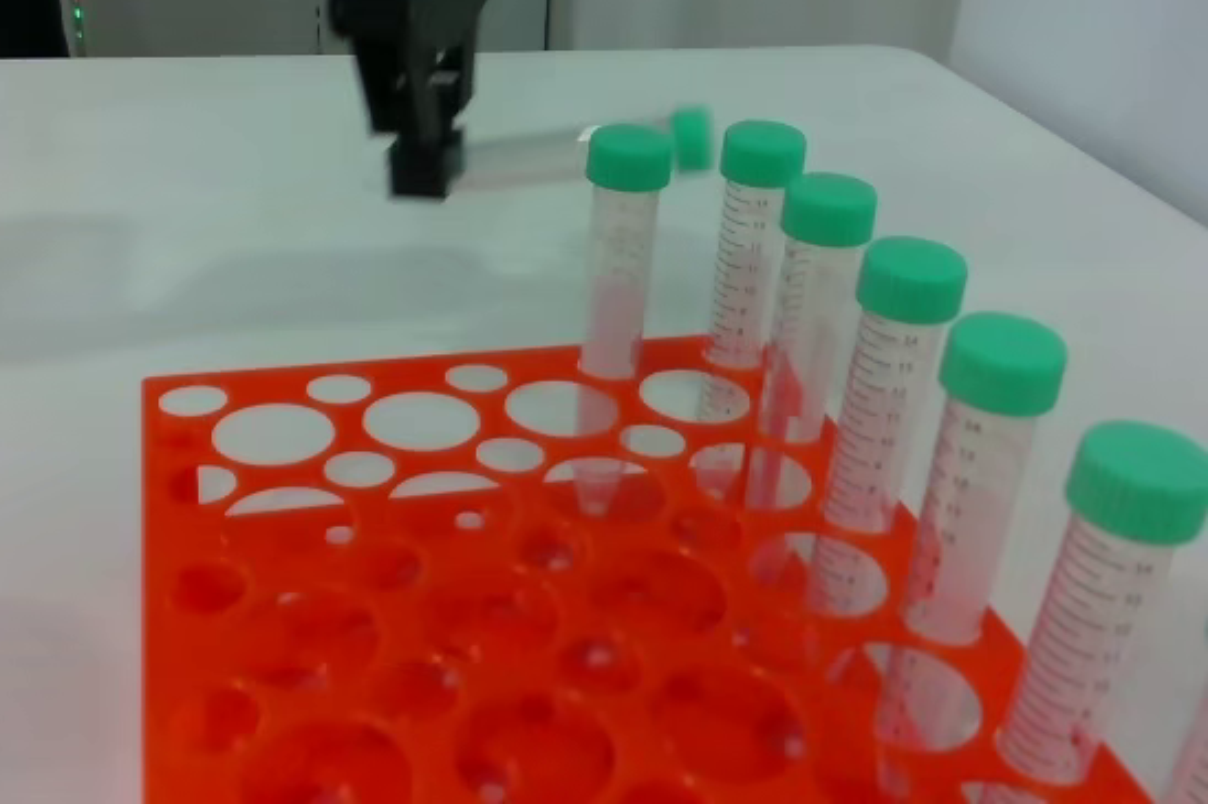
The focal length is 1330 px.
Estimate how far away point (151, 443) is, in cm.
31.3
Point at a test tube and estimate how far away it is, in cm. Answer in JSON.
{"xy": [827, 210], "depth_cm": 29.2}
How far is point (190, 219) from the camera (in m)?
0.579
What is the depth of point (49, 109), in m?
0.680
